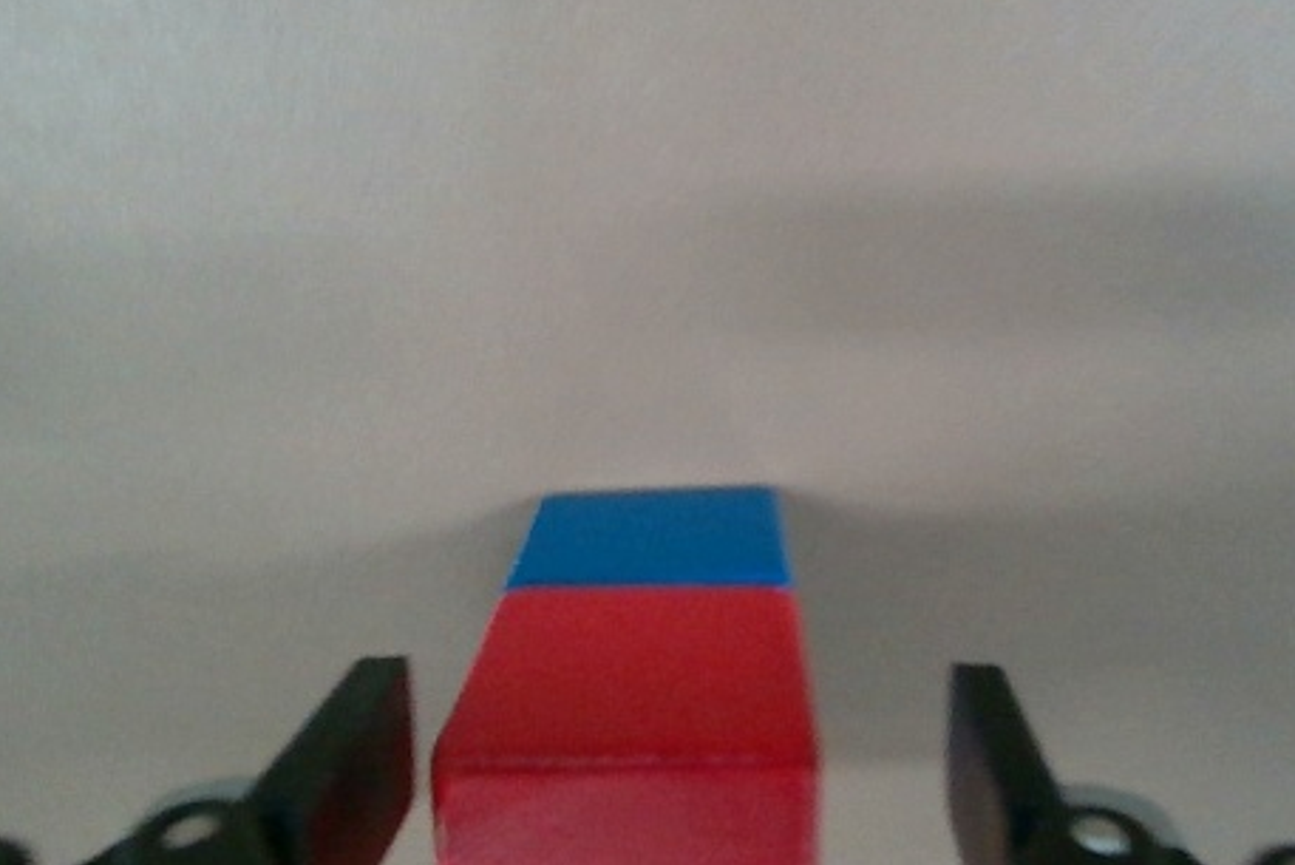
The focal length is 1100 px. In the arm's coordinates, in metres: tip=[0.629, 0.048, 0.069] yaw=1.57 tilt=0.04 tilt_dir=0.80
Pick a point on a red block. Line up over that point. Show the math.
Red block: at (627, 755)
Going straight down, the gripper lands at: (691, 707)
Error right in the image: about -0.008 m
Error up in the image: about 0.005 m (measured parallel to the ground, though from here the point appears below the landing spot)
Image right, in the arm's axes = (cos(yaw), sin(yaw)) = (cos(1.57), sin(1.57)) = (0.001, 1.000)
Image up, in the arm's axes = (-sin(yaw), cos(yaw)) = (-1.000, 0.001)
Move = error right * image right + error up * image up = -0.008 * (0.001, 1.000) + 0.005 * (-1.000, 0.001) = (-0.005, -0.008) m
Target = tip + move = (0.629, 0.048) + (-0.005, -0.008) = (0.624, 0.040) m
Length of the move = sqrt((-0.005)^2 + (-0.008)^2) = 0.009 m
Lined up to begin with (within 0.02 m)? 0.009 < 0.02, so yes
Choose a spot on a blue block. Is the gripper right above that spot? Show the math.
Blue block: at (658, 537)
Going straight down, the gripper lands at: (691, 707)
Error right in the image: about -0.007 m
Error up in the image: about 0.009 m
Image right, in the arm's axes = (cos(yaw), sin(yaw)) = (cos(1.57), sin(1.57)) = (0.001, 1.000)
Image up, in the arm's axes = (-sin(yaw), cos(yaw)) = (-1.000, 0.001)
Move = error right * image right + error up * image up = -0.007 * (0.001, 1.000) + 0.009 * (-1.000, 0.001) = (-0.009, -0.007) m
Target = tip + move = (0.629, 0.048) + (-0.009, -0.007) = (0.620, 0.041) m
Length of the move = sqrt((-0.009)^2 + (-0.007)^2) = 0.011 m
Lined up (within 0.02 m)? 0.011 < 0.02, so yes
